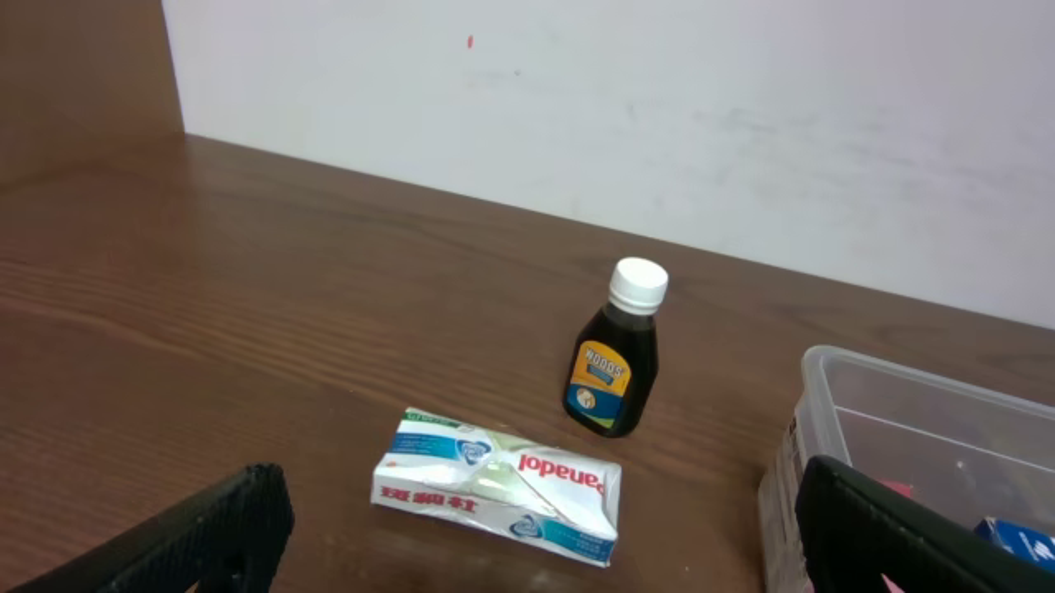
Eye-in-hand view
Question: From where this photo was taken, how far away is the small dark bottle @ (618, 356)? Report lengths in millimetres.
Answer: 309

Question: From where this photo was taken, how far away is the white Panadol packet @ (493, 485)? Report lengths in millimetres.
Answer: 258

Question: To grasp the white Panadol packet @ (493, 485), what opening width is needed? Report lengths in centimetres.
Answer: 4.7

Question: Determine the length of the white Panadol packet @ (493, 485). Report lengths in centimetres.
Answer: 11.7

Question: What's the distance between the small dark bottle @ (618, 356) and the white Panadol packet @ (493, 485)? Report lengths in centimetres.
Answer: 10.3

